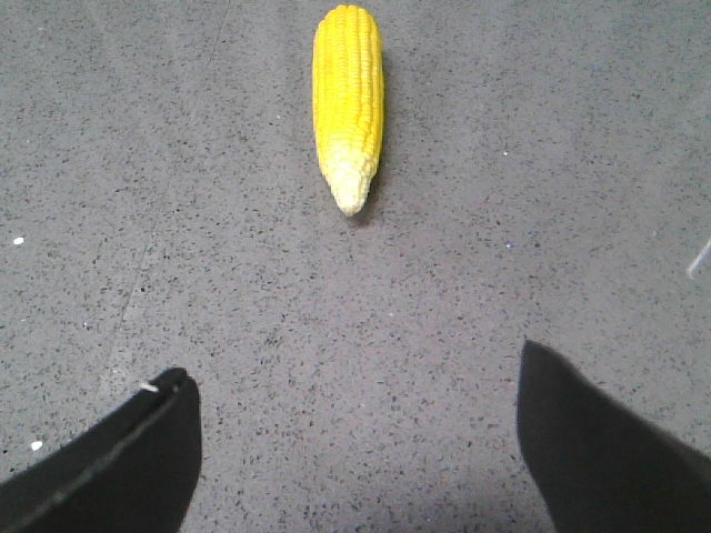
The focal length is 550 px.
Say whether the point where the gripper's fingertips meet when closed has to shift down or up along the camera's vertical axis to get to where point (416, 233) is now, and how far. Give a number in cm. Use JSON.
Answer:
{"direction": "up", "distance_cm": 4.4}

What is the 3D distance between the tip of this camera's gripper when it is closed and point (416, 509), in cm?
15.6

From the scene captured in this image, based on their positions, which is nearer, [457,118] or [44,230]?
[44,230]

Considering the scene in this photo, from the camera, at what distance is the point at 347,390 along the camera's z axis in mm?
279

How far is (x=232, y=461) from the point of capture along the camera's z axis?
25.8 centimetres

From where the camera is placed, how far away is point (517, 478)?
0.833ft

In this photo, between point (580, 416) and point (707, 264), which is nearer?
point (580, 416)

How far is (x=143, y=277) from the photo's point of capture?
0.32m

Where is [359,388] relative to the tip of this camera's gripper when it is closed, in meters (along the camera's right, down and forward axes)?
(0.001, 0.037, 0.163)

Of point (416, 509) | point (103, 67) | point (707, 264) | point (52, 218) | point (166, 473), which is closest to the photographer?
point (166, 473)

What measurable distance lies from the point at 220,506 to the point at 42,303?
0.16 meters

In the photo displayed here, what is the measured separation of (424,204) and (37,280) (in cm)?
23.6

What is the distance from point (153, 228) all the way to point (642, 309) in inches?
11.45

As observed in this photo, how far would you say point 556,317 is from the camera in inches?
11.98

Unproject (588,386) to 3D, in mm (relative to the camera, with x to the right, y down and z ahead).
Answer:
(42, 24, 98)

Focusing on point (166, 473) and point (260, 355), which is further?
point (260, 355)

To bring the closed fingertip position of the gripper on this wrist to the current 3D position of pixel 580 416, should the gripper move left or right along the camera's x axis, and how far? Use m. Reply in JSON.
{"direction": "right", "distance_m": 0.034}

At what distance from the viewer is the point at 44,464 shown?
0.08m

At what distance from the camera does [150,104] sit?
413 millimetres

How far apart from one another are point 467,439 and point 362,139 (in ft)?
0.59

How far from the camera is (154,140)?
0.39m

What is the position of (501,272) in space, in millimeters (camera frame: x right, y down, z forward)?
(88, 11, 322)

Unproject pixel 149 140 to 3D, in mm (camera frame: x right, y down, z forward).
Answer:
(-143, -80, 389)

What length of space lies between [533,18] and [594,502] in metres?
0.48

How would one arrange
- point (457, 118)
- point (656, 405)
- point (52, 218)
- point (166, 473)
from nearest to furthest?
1. point (166, 473)
2. point (656, 405)
3. point (52, 218)
4. point (457, 118)

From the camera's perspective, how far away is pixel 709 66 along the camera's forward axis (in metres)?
0.44

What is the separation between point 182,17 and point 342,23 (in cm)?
17.3
